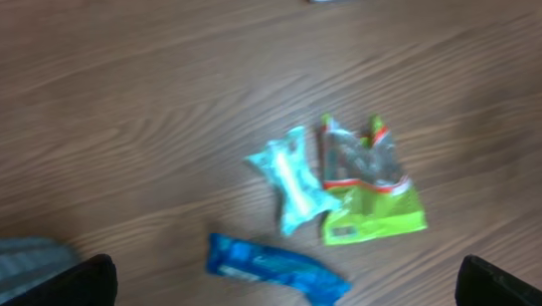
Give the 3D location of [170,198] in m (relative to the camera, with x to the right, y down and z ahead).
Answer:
(-0.133, 0.061, 0.431)

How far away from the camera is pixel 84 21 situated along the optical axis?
453 millimetres

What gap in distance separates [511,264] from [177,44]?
0.567m

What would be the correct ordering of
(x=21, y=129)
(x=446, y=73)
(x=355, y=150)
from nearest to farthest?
(x=355, y=150), (x=21, y=129), (x=446, y=73)

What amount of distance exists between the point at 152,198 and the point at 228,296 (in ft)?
0.532

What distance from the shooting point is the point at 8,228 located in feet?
1.371

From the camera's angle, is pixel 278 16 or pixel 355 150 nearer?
pixel 355 150

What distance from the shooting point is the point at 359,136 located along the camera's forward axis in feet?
1.486

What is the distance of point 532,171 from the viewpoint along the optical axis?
46.0cm

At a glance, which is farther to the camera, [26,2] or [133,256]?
[26,2]

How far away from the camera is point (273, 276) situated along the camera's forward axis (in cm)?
38.2

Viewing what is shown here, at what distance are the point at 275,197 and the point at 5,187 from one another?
0.350 m

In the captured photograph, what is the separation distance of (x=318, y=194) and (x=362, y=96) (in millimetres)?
161

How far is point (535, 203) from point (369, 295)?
0.282 m

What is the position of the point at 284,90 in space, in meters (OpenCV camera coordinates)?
(0.020, -0.088, 0.456)

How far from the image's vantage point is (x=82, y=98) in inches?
17.37

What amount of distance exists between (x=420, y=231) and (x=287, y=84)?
0.912 feet

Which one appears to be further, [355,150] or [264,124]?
[264,124]

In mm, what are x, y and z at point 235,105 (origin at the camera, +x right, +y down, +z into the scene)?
(-49, -66, 450)

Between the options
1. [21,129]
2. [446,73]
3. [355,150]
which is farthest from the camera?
[446,73]

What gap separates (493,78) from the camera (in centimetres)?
47.3

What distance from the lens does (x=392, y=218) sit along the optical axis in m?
0.421

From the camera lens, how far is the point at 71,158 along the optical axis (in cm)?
43.1
